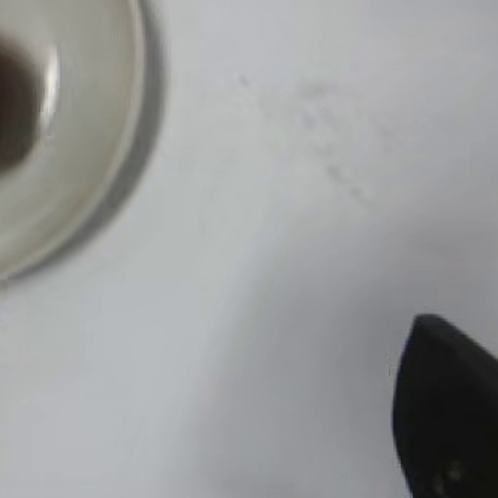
The arm's lateral step to align the jaws with the plate seen at (x=94, y=33) is 4.0 cm left.
Depth-wise, along the approach, the plate seen at (x=94, y=33) lies in front of the fingers by 23.6 cm.
